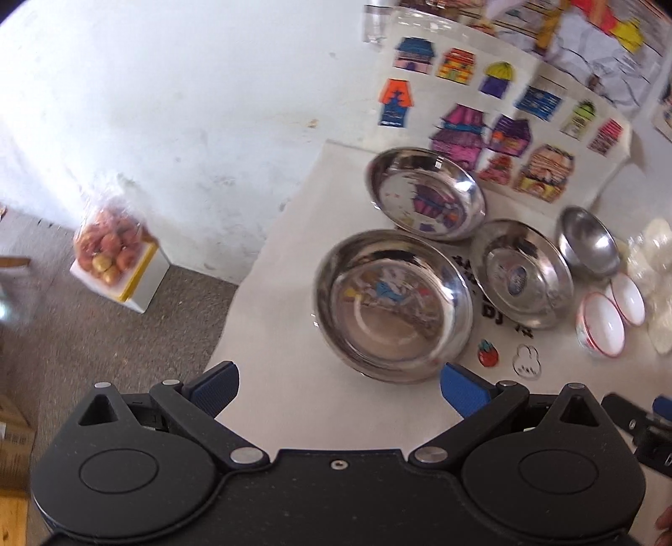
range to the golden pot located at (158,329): not in frame
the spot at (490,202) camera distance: 41.7 cm
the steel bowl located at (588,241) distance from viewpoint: 37.7 cm
